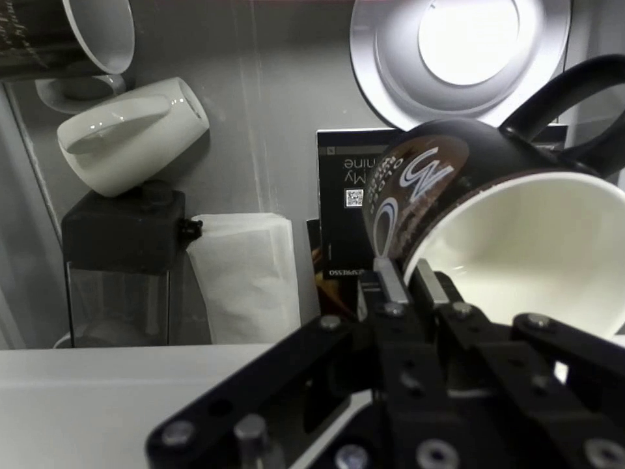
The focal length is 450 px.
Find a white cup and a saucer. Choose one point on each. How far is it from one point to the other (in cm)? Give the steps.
White cup: at (132, 139), depth ≈ 34.2 cm
Saucer: at (366, 45), depth ≈ 35.7 cm
Gap across the image ≈ 19.8 cm
Depth gap = 35.7 − 34.2 = 1.5 cm
Total distance = √(gap across the image² + depth gap²) = √(19.8² + 1.5²) = 19.9 cm
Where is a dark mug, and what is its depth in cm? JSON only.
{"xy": [28, 32], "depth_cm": 29.6}
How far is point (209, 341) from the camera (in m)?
0.487
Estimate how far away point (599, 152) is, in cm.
15.3
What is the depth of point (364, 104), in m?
0.380
